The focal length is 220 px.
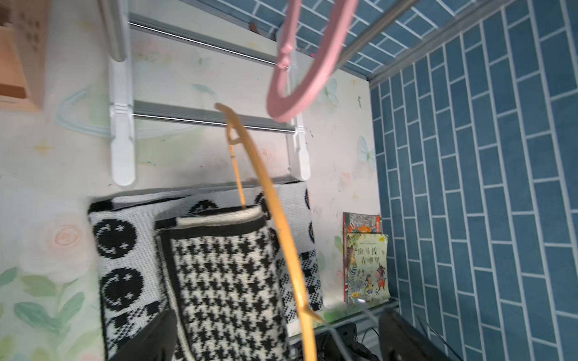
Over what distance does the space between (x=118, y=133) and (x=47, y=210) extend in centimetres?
14.4

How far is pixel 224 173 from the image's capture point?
46.1cm

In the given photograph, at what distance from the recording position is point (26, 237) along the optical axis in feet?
0.960

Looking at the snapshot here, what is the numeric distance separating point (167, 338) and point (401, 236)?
0.772 meters

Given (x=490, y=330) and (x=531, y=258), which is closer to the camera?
(x=531, y=258)

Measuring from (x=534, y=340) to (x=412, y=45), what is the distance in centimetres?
74.6

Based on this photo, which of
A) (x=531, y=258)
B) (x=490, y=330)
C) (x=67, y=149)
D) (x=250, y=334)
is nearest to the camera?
(x=250, y=334)

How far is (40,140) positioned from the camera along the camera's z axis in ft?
1.021

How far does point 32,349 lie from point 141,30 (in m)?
0.509

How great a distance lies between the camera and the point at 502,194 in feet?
1.719

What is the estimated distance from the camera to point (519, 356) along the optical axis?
1.631 feet

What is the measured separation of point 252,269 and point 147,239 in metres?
0.206

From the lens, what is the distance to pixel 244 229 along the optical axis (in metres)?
0.270

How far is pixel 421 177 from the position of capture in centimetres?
67.8

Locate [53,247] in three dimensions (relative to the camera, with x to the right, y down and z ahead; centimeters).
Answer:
(-35.1, 9.4, 30.6)

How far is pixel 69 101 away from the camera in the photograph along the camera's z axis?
33.4 centimetres

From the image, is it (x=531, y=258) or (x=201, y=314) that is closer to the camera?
(x=201, y=314)

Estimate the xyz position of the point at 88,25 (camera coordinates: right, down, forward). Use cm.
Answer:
(-34.6, -25.1, 36.2)

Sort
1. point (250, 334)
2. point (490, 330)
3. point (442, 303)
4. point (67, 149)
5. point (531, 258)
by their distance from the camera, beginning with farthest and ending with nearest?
point (442, 303)
point (490, 330)
point (531, 258)
point (67, 149)
point (250, 334)

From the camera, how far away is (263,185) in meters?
0.193

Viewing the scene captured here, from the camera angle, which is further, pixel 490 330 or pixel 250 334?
pixel 490 330

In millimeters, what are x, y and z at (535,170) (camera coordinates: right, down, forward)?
(515, -20, 481)
